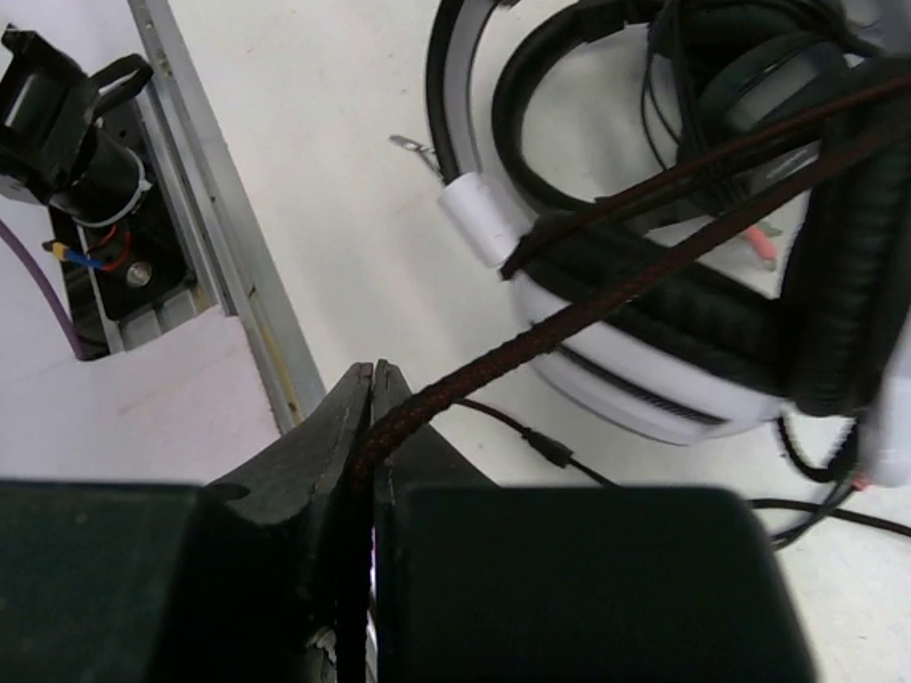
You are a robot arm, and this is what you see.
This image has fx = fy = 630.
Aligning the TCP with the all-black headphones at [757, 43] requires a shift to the right.
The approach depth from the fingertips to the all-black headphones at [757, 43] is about 21.5 cm.
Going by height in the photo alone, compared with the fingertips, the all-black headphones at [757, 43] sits higher.
